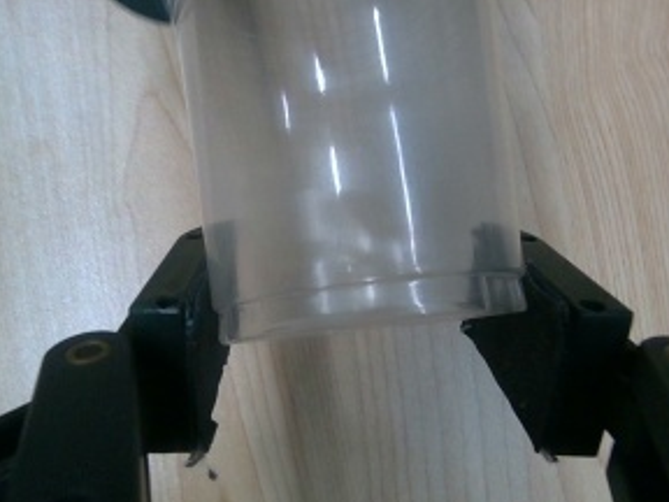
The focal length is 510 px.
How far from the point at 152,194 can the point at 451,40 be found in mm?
104

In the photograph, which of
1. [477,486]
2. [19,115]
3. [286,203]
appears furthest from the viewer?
[477,486]

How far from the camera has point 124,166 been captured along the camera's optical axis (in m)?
0.148

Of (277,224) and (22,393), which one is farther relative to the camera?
(22,393)

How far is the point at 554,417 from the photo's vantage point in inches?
3.07

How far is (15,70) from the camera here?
141 mm

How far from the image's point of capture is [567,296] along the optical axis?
0.249 feet

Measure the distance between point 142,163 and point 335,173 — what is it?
9.6 centimetres

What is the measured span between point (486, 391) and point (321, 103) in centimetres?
13.0

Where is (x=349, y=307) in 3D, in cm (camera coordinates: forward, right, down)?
(7.2, 0.2, 0.8)

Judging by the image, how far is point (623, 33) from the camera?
7.01 inches

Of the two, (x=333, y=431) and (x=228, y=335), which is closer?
(x=228, y=335)

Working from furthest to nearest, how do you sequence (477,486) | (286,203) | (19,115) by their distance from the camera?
(477,486)
(19,115)
(286,203)

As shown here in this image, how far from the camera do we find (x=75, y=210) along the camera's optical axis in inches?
5.72

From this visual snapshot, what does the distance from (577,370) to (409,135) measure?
0.136 feet

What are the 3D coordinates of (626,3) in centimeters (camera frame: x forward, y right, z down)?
(17.8, 10.1, -8.6)

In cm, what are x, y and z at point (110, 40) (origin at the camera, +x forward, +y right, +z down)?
(14.6, -6.7, -6.3)

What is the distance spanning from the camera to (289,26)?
0.242 ft

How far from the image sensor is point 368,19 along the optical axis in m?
0.074

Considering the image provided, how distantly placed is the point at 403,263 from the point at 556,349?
26 millimetres

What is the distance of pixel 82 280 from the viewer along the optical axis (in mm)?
146

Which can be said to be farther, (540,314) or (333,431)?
(333,431)
